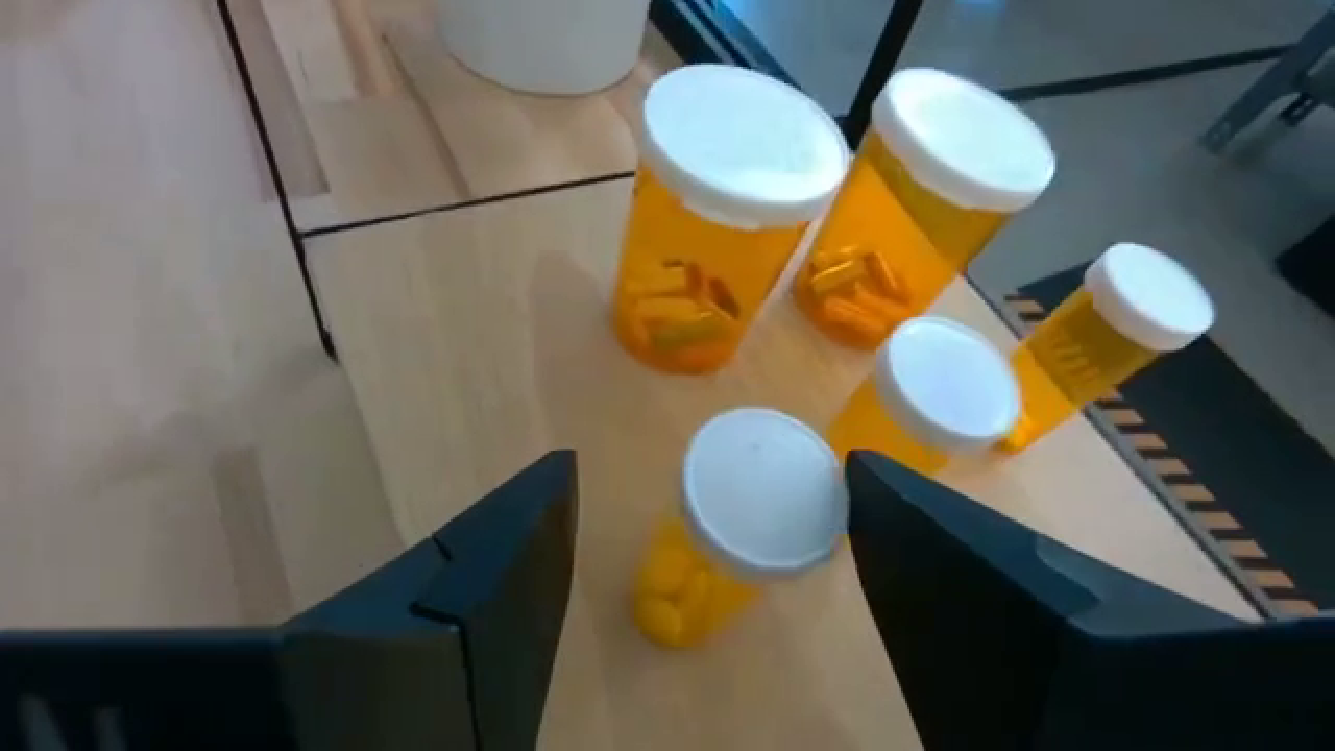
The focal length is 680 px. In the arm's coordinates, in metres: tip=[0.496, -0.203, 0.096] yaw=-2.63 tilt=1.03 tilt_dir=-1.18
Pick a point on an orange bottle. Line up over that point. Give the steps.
Orange bottle: pixel (729, 520)
Spot straight below the gripper: (731, 497)
Offset right in the picture ~ -0.004 m
Offset up in the picture ~ -0.009 m
Picture right, in the arm's axes = (cos(yaw), sin(yaw)) = (cos(-2.63), sin(-2.63)) = (-0.872, -0.490)
Picture up, in the arm's axes = (-sin(yaw), cos(yaw)) = (0.490, -0.872)
Move = offset right * picture right + offset up * picture up = -0.004 * (-0.872, -0.490) + (-0.009) * (0.490, -0.872) = (-0.001, 0.010) m
New position = tip + move = (0.496, -0.203) + (-0.001, 0.010) = (0.495, -0.193) m
Length of the move = sqrt((-0.001)**2 + 0.010**2) = 0.010 m
Already lined up (within 0.02 m)? 0.010 < 0.02, so yes
